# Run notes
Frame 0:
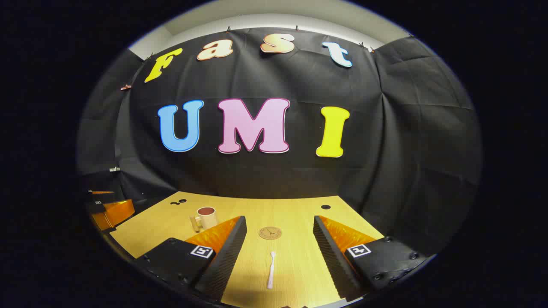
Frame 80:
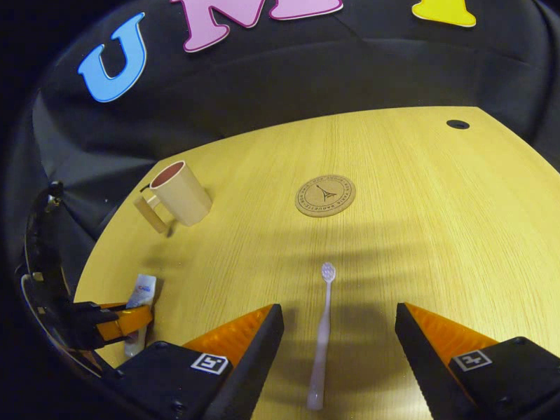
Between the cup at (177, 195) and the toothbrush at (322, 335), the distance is 0.313 m.
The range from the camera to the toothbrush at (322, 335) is 0.185 m.
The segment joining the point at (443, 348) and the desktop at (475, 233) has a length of 0.204 m.
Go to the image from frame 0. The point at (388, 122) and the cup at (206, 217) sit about 1.146 m from each other.
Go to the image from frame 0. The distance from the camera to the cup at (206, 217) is 0.411 m.
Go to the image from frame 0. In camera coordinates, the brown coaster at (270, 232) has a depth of 0.467 m.
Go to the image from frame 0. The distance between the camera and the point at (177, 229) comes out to 0.419 m.
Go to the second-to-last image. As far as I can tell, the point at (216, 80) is 0.590 m from the camera.
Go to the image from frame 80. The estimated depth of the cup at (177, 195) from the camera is 0.351 m.
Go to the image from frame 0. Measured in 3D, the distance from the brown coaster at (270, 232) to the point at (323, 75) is 0.936 m.
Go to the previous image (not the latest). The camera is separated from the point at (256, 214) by 0.612 m.
